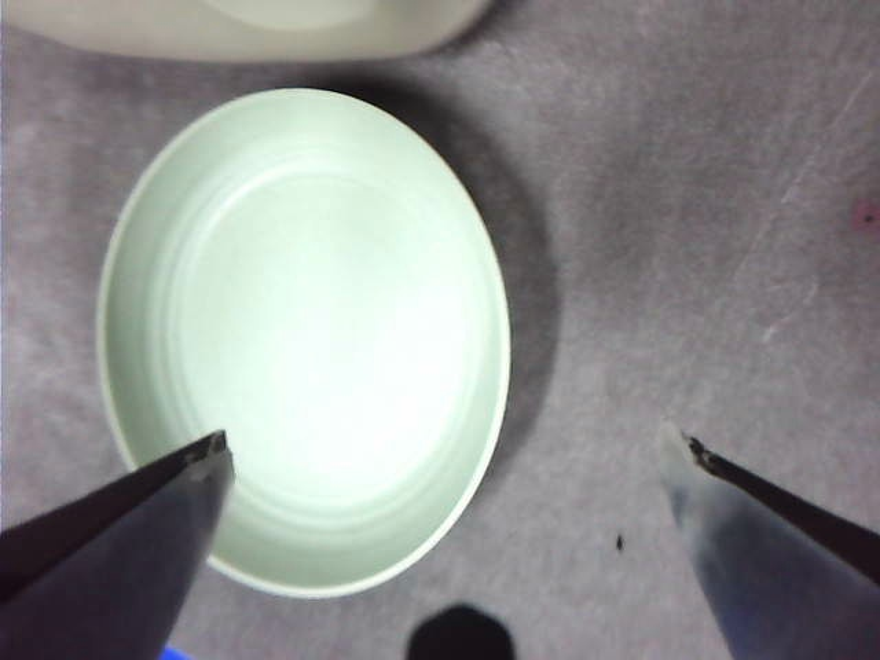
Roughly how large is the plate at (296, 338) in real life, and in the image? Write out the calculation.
Actual size ≈ 19.8 cm
Edge pixels: (304, 90), (304, 597)
Size in pixels = 597 - 90 = 507 px
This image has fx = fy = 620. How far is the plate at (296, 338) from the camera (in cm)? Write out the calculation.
Depth = focal length × actual size / size in pixels = 620 × 19.8 / 507 = 24.2 cm
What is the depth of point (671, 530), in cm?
21.6
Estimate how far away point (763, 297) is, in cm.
20.1
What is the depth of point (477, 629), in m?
0.25
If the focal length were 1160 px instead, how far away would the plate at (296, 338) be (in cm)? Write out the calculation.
Depth = focal length × actual size / size in pixels = 1160 × 19.8 / 507 = 45.3 cm
